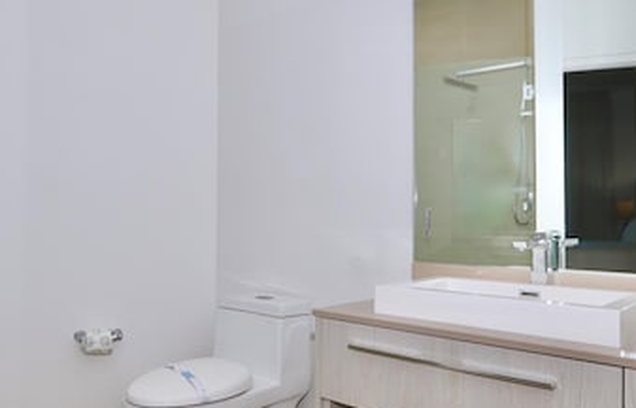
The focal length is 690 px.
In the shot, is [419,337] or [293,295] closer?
[419,337]

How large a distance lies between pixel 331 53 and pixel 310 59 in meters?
0.11

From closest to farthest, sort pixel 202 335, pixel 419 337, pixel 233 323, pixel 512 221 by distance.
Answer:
1. pixel 419 337
2. pixel 512 221
3. pixel 233 323
4. pixel 202 335

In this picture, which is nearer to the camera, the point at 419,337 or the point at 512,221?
the point at 419,337

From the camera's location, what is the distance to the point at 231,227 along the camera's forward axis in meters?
3.08

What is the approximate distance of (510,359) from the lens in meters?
1.56

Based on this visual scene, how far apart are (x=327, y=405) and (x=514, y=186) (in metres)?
0.83

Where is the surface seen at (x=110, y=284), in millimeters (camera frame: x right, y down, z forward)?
(-892, 344, 2904)

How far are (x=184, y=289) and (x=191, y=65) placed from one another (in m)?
1.03

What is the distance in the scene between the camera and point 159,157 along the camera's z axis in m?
3.03

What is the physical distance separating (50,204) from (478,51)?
5.80 feet

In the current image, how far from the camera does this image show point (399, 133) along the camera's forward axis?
237 cm

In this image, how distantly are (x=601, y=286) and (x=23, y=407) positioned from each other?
217 cm

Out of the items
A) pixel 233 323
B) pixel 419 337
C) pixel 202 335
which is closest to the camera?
pixel 419 337

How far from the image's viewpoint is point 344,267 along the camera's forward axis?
2.54 meters

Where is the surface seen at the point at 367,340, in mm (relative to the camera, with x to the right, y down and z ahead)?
(121, 350, 1824)

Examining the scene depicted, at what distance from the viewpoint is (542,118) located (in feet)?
6.61

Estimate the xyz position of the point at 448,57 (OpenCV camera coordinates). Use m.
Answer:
(0.41, -0.47, 2.25)

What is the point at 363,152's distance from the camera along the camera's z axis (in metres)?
2.48

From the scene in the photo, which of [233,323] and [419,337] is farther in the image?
[233,323]

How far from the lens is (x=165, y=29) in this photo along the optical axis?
3.05m

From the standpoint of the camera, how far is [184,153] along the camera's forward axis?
3.10 meters

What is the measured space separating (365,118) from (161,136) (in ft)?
3.38
